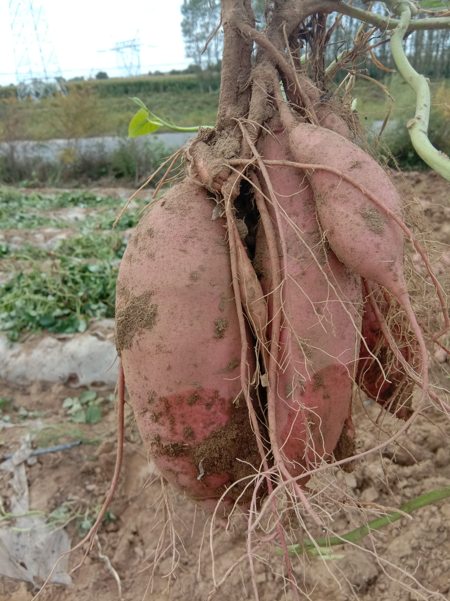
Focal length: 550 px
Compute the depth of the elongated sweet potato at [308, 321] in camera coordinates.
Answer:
32.6 cm
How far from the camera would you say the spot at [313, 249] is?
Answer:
33.4 cm
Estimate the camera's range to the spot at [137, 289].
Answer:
34.4 cm
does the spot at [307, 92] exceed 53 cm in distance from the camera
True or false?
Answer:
false
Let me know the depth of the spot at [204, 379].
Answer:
33.1 cm
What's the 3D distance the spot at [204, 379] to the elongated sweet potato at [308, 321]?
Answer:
7.1 cm
